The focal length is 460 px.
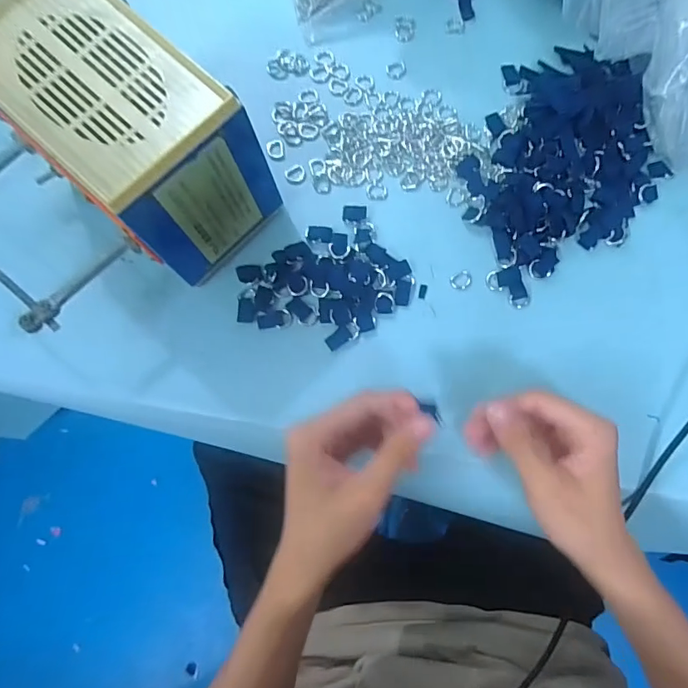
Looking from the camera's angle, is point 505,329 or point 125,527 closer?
point 505,329

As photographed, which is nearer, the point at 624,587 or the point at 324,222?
the point at 624,587

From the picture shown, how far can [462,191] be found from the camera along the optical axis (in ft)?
1.39

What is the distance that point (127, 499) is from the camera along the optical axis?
1.18 meters

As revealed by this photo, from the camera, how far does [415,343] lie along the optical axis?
393 millimetres

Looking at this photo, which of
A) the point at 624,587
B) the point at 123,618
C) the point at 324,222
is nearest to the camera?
the point at 624,587

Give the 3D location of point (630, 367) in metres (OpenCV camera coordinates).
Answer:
(0.247, 0.021, 0.368)

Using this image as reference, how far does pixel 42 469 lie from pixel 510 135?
1.26m

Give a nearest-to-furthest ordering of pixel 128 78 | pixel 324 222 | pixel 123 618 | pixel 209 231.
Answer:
pixel 128 78 < pixel 209 231 < pixel 324 222 < pixel 123 618

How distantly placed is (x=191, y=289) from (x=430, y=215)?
0.22 m

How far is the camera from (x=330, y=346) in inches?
15.73

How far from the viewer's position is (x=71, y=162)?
1.087 ft

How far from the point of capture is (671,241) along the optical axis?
1.276 ft

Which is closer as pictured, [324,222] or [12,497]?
[324,222]

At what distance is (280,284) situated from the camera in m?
0.42

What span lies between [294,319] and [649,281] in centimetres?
31.3

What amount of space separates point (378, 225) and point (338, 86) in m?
0.15

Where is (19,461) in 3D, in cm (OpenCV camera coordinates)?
(-76.9, 29.3, 120.3)

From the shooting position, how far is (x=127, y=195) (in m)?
0.32

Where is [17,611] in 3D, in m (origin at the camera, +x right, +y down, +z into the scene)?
(-0.733, 0.619, 1.103)

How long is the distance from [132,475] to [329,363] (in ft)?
3.22

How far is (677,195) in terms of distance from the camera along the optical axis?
0.40m

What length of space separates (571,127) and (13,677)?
1.48m
